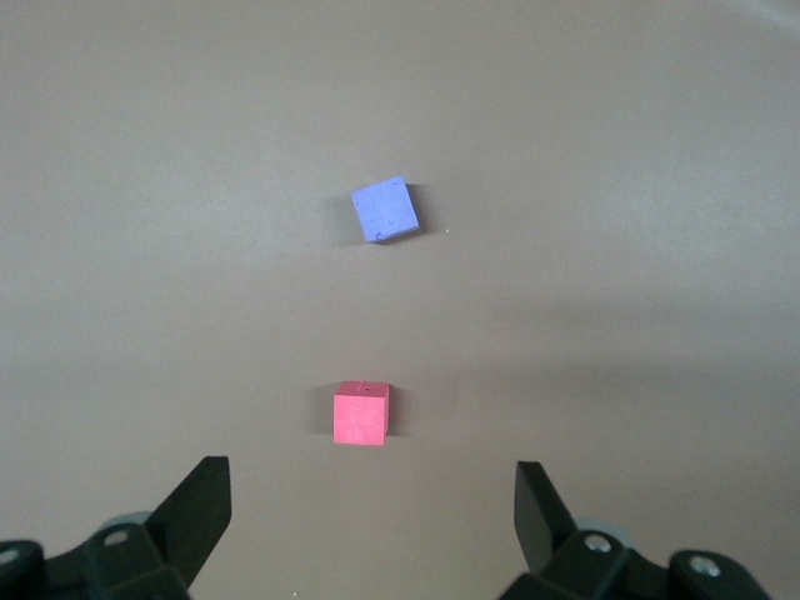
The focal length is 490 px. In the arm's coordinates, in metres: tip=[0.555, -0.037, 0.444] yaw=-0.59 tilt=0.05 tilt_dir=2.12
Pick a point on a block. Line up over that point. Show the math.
Block: pixel (359, 400)
Going straight down, the gripper lands at: (413, 331)
Gap right in the picture ≈ -0.063 m
Gap up in the picture ≈ -0.073 m
Picture right, in the arm's axes = (cos(yaw), sin(yaw)) = (cos(-0.59), sin(-0.59)) = (0.831, -0.556)
Picture up, in the arm's axes = (-sin(yaw), cos(yaw)) = (0.556, 0.831)
Move = gap right × picture right + gap up × picture up = -0.063 × (0.831, -0.556) + (-0.073) × (0.556, 0.831) = (-0.093, -0.026) m
Target = tip + move = (0.555, -0.037) + (-0.093, -0.026) = (0.462, -0.063) m
Length of the move = √((-0.093)² + (-0.026)²) = 0.097 m
Lined up to begin with (within 0.02 m)? 0.097 ≥ 0.02, so no
